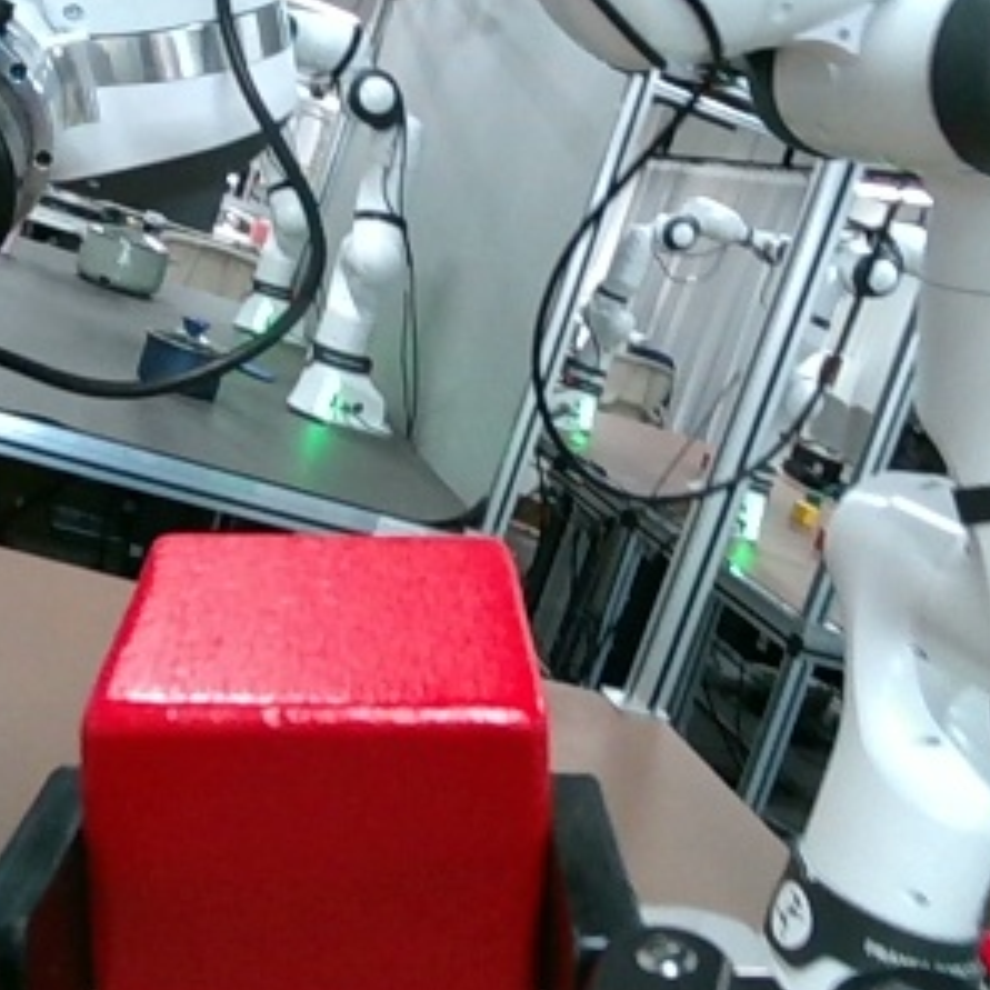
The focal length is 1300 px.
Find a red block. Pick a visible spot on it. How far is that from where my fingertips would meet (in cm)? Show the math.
Where the fingertips would meet: at (322, 839), depth ~ 16.4 cm
Red block: at (315, 735), depth ~ 13.1 cm
Ahead = object depth - fingertip depth = 13.1 - 16.4 = -3.3 cm
Right of the fingertips ~ 0.1 cm
Down from the fingertips ~ -2.3 cm
Straight-line distance = sqrt(ahead**2 + right**2 + down**2) = sqrt((-3.3)**2 + 0.1**2 + (-2.3)**2) = 4.0 cm
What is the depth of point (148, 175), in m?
0.514
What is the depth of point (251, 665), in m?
0.141
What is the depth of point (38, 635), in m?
1.148
